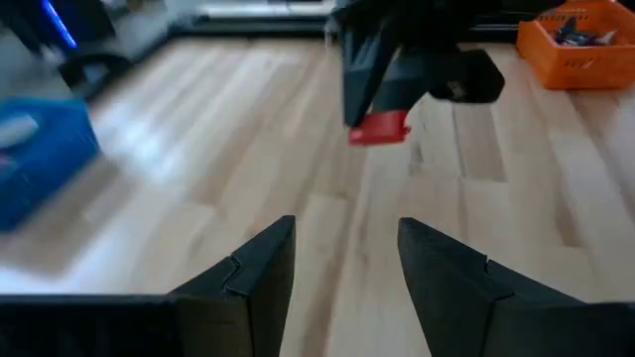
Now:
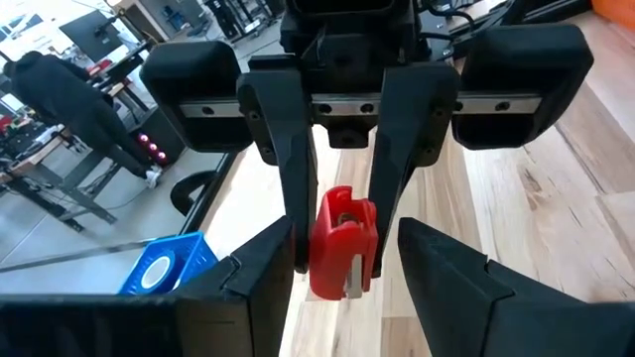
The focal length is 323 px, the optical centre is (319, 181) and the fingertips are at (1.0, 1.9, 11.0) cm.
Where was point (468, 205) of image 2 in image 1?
[360, 162]
